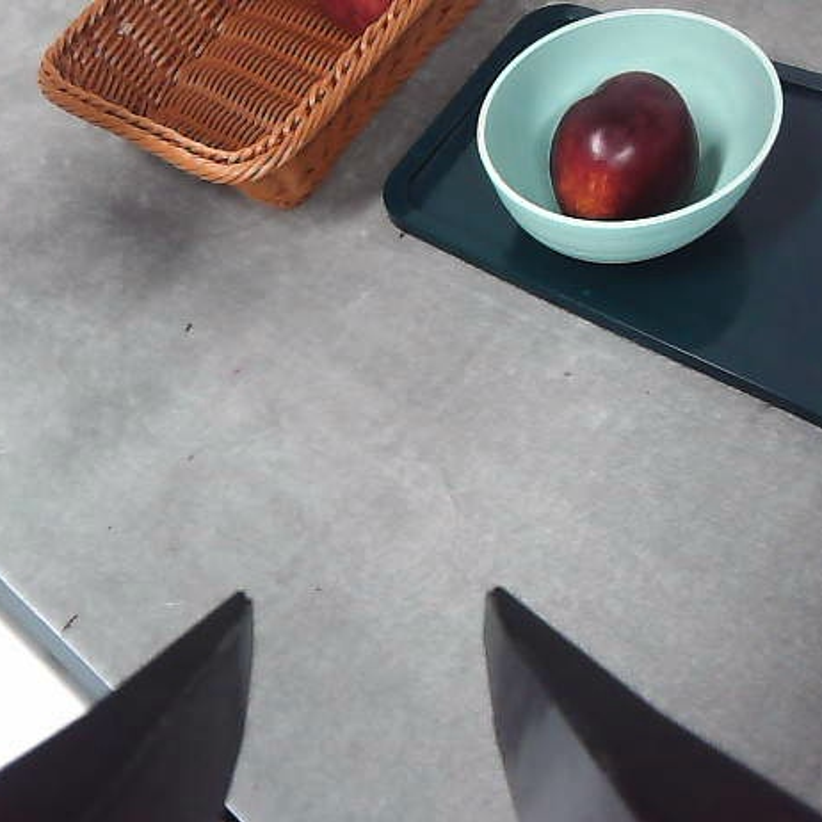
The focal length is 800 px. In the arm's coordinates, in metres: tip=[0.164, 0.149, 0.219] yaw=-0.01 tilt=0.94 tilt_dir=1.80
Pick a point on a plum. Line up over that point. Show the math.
Plum: pixel (623, 145)
Going straight down, the gripper lands at: (534, 777)
Error right in the image: about 0.067 m
Error up in the image: about 0.229 m
Image right, in the arm's axes = (cos(yaw), sin(yaw)) = (cos(-0.01), sin(-0.01)) = (1.000, -0.010)
Image up, in the arm's axes = (-sin(yaw), cos(yaw)) = (0.010, 1.000)
Move = error right * image right + error up * image up = 0.067 * (1.000, -0.010) + 0.229 * (0.010, 1.000) = (0.069, 0.228) m
New position = tip + move = (0.164, 0.149) + (0.069, 0.228) = (0.233, 0.377) m
Distance to move = sqrt(0.069^2 + 0.228^2) = 0.238 m
Lined up already (within 0.02 m)? 0.238 >= 0.02, so no
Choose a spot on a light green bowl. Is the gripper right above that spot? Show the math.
Light green bowl: pixel (723, 89)
Going straight down, the gripper lands at: (534, 777)
Error right in the image: about 0.113 m
Error up in the image: about 0.266 m
Image right, in the arm's axes = (cos(yaw), sin(yaw)) = (cos(-0.01), sin(-0.01)) = (1.000, -0.010)
Image up, in the arm's axes = (-sin(yaw), cos(yaw)) = (0.010, 1.000)
Move = error right * image right + error up * image up = 0.113 * (1.000, -0.010) + 0.266 * (0.010, 1.000) = (0.116, 0.265) m
New position = tip + move = (0.164, 0.149) + (0.116, 0.265) = (0.280, 0.414) m
Distance to move = sqrt(0.116^2 + 0.265^2) = 0.289 m
Lined up (within 0.02 m)? 0.289 >= 0.02, so no
